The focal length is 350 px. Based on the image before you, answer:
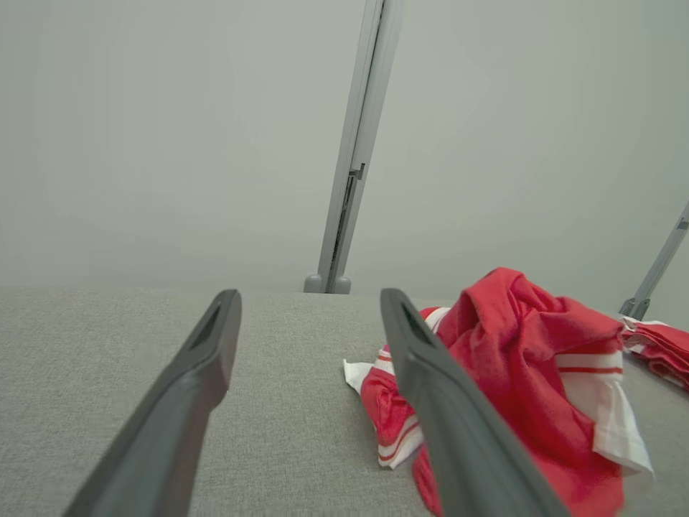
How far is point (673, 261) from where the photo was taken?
1.07 m

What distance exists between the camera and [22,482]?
17.2 centimetres

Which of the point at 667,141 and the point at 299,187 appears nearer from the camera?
the point at 299,187

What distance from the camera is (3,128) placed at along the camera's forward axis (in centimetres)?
53.4

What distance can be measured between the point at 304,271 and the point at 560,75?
676 millimetres

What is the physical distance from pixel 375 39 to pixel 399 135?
0.572ft

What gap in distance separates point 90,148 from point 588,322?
0.73 m

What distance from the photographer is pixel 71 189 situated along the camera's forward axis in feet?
1.96

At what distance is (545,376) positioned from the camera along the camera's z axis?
226mm

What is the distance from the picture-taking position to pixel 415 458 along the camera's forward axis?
0.24 meters

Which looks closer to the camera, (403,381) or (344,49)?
(403,381)

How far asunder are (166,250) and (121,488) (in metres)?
0.71

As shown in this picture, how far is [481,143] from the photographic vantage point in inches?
30.59

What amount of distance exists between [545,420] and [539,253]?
827 millimetres

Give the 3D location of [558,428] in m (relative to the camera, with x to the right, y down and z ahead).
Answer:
(0.130, 0.103, 0.214)

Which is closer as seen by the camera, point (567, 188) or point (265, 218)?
point (265, 218)

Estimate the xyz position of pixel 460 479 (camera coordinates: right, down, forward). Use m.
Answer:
(0.019, 0.036, 0.057)

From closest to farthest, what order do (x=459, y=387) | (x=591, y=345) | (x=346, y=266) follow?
1. (x=459, y=387)
2. (x=591, y=345)
3. (x=346, y=266)

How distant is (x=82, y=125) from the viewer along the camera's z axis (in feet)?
1.86

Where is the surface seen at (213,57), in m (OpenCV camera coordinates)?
(-0.220, -0.340, 0.585)

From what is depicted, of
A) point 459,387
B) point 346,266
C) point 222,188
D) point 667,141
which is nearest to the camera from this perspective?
point 459,387

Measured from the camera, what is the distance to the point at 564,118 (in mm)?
804

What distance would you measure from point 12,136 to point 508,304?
77.0 cm
